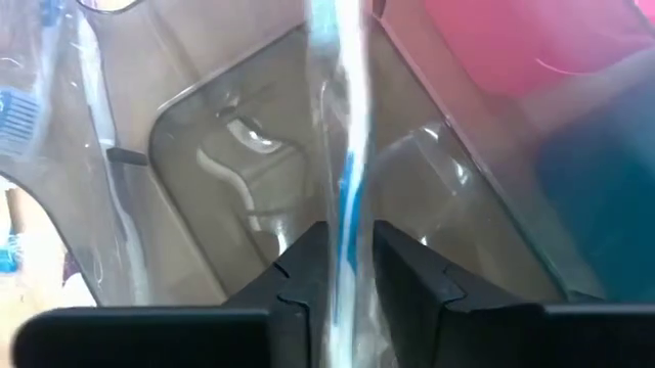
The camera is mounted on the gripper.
Question: State whether the toothbrush at (24, 103) appears left or right of the gripper.
(A) right
(B) left
Answer: B

Question: Estimate how much forward motion is left before the fingertips draw level with the toothbrush at (24, 103).
(A) 0.013 m
(B) 0.027 m
(C) 0.055 m
(D) 0.006 m
Answer: C

Question: Find the gripper-frame vertical offset from the pointing axis to the toothbrush at (24, 103).
(A) up by 0.036 m
(B) down by 0.036 m
Answer: A

